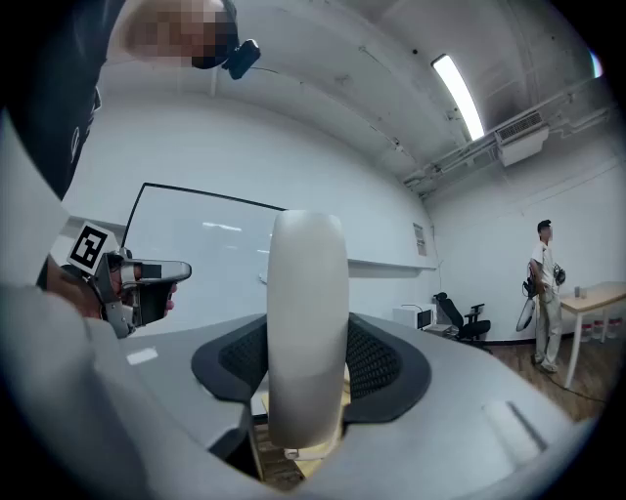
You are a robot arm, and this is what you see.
- Which one is less deep in the scene, the spot at (399, 155) or the spot at (340, 367)?
- the spot at (340, 367)
- Which one is less deep in the scene, the spot at (357, 165) or the handset at (305, 332)?
- the handset at (305, 332)
- Which one is less deep in the scene, the spot at (219, 337) or the spot at (335, 126)?
- the spot at (219, 337)
- Estimate how far from the lens the spot at (290, 340) is. [centimetres]
- approximately 7.6 centimeters
- Depth to the spot at (290, 316), please. [centimetres]
- approximately 7.9 centimeters
